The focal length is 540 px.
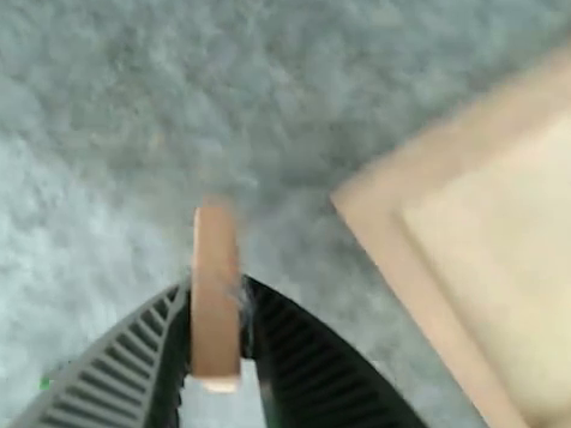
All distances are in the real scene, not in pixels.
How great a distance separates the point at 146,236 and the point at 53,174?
0.088ft

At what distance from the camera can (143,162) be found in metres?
0.126

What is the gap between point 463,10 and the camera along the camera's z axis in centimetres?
11.7

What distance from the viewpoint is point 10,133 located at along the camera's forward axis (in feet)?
0.393

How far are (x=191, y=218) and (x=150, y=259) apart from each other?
0.016 metres

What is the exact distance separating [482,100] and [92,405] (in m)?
0.104

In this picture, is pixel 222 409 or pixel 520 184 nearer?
pixel 520 184

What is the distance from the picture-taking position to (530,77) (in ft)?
0.411

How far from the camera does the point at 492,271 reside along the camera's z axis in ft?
0.495

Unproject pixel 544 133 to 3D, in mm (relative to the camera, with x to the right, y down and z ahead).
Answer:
(61, -19, 133)

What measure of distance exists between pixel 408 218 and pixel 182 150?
0.195 feet

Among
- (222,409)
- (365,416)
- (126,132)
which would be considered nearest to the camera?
(365,416)

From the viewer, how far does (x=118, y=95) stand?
11.8 cm

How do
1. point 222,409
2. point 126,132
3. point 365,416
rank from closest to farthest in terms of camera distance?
point 365,416 → point 126,132 → point 222,409

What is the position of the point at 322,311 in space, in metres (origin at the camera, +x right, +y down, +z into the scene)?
(0.010, 0.027, 0.152)

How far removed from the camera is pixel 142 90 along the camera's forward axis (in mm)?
118

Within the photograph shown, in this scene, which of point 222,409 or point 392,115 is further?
point 222,409

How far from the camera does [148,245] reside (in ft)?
0.449

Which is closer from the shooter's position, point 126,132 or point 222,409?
point 126,132

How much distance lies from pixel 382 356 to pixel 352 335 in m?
0.013

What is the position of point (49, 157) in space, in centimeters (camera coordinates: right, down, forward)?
(-5.4, -1.3, 12.3)

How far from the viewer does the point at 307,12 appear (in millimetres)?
114
